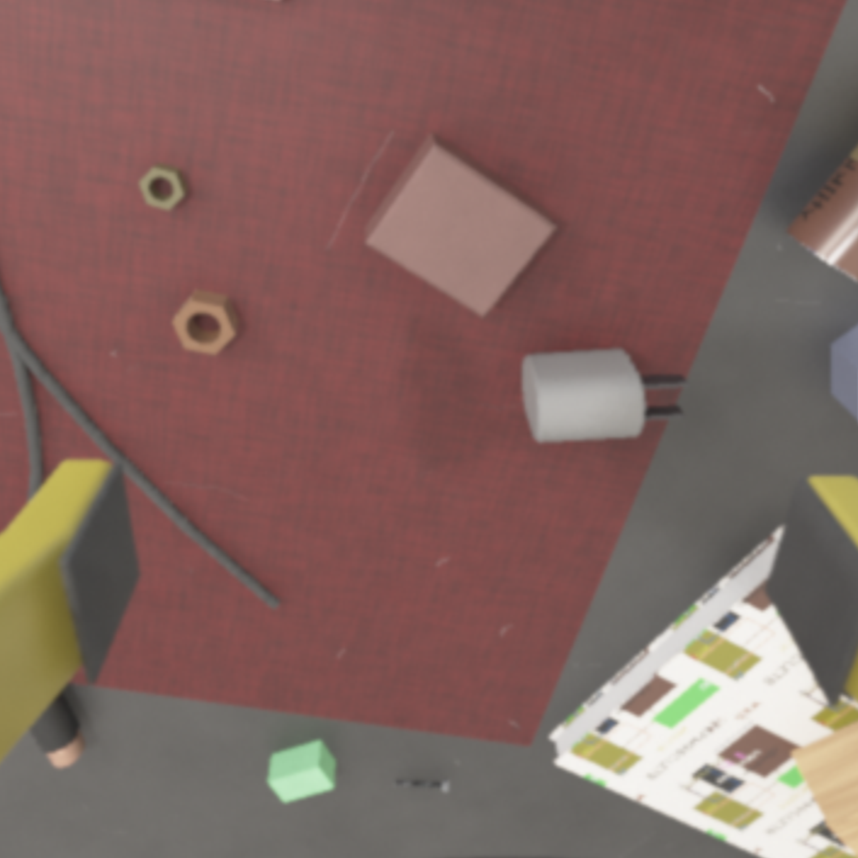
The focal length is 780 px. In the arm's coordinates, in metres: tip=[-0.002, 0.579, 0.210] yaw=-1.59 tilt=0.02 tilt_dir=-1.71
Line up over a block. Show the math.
Block: at (458, 227)
Spot straight below the gripper: (417, 242)
Gap right in the picture ≈ 0.013 m
Gap up in the picture ≈ 0.005 m
Picture right, in the arm's axes = (cos(yaw), sin(yaw)) = (cos(-1.59), sin(-1.59)) = (-0.019, -1.000)
Picture up, in the arm's axes = (-sin(yaw), cos(yaw)) = (1.000, -0.019)
Move = gap right · picture right + gap up · picture up = 0.013 · (-0.019, -1.000) + 0.005 · (1.000, -0.019) = (0.005, -0.013) m
Goal = tip + move = (-0.002, 0.579) + (0.005, -0.013) = (0.003, 0.566) m
Length of the move = √(0.005² + (-0.013)²) = 0.014 m
Lined up to begin with (within 0.02 m)? 0.014 < 0.02, so yes
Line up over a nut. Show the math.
Nut: at (200, 336)
Spot straight below the gripper: (417, 242)
Gap right in the picture ≈ -0.078 m
Gap up in the picture ≈ -0.043 m
Picture right, in the arm's axes = (cos(yaw), sin(yaw)) = (cos(-1.59), sin(-1.59)) = (-0.019, -1.000)
Picture up, in the arm's axes = (-sin(yaw), cos(yaw)) = (1.000, -0.019)
Move = gap right · picture right + gap up · picture up = -0.078 · (-0.019, -1.000) + (-0.043) · (1.000, -0.019) = (-0.042, 0.079) m
Goal = tip + move = (-0.002, 0.579) + (-0.042, 0.079) = (-0.044, 0.658) m
Length of the move = √((-0.042)² + 0.079²) = 0.089 m
Lined up to begin with (within 0.02 m)? 0.089 ≥ 0.02, so no
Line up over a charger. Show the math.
Charger: at (591, 394)
Spot straight below the gripper: (417, 242)
Gap right in the picture ≈ 0.059 m
Gap up in the picture ≈ -0.050 m
Picture right, in the arm's axes = (cos(yaw), sin(yaw)) = (cos(-1.59), sin(-1.59)) = (-0.019, -1.000)
Picture up, in the arm's axes = (-sin(yaw), cos(yaw)) = (1.000, -0.019)
Move = gap right · picture right + gap up · picture up = 0.059 · (-0.019, -1.000) + (-0.050) · (1.000, -0.019) = (-0.051, -0.058) m
Goal = tip + move = (-0.002, 0.579) + (-0.051, -0.058) = (-0.053, 0.521) m
Length of the move = √((-0.051)² + (-0.058)²) = 0.077 m
Lined up to begin with (within 0.02 m)? 0.077 ≥ 0.02, so no
